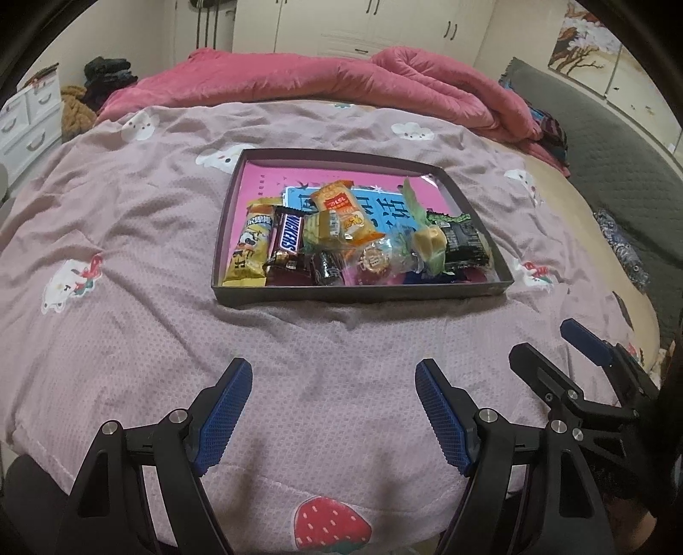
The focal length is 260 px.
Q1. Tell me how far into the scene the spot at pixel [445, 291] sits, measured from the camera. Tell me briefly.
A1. Relative to the camera, the spot at pixel [445, 291] sits at a depth of 22.9 cm.

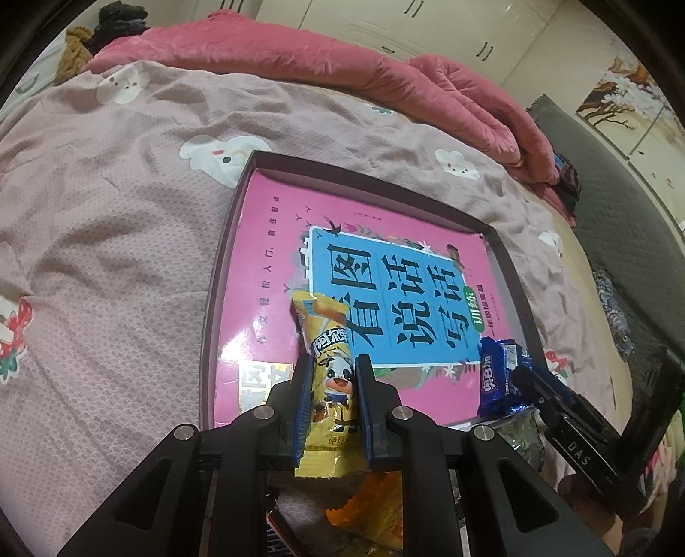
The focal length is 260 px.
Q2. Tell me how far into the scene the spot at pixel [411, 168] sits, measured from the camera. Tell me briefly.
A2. Relative to the camera, the spot at pixel [411, 168] sits at a depth of 31.6 cm.

